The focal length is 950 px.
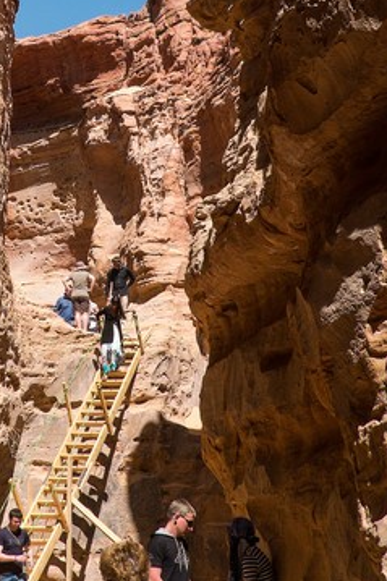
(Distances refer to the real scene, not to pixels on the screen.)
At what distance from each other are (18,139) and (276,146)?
2129cm

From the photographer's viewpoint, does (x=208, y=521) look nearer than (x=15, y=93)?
Yes

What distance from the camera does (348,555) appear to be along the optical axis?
5224 millimetres

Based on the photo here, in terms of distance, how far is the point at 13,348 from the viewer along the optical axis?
40.0 feet

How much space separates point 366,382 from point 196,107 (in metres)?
18.0

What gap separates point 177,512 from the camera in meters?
6.43

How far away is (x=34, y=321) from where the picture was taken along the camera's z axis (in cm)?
1596

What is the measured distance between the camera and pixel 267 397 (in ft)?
22.2

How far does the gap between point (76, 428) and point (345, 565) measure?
851 centimetres

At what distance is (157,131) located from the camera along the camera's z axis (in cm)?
2265

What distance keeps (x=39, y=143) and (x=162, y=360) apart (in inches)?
478

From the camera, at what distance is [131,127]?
23.4 metres

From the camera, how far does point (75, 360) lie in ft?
50.0

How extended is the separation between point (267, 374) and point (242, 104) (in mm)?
2233

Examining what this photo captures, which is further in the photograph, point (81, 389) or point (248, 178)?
point (81, 389)

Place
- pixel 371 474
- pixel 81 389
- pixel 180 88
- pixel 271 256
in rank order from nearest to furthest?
pixel 371 474
pixel 271 256
pixel 81 389
pixel 180 88

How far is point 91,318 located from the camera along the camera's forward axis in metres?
20.0

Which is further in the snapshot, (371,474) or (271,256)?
(271,256)

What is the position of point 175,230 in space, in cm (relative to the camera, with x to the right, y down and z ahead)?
(-40, -134, 2109)

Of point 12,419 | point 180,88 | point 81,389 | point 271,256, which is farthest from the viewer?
point 180,88

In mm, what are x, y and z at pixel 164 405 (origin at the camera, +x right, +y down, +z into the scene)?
(-445, 1703, 14296)

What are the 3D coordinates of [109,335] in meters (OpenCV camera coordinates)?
(-1.32, 0.70, 14.84)

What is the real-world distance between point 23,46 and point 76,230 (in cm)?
594
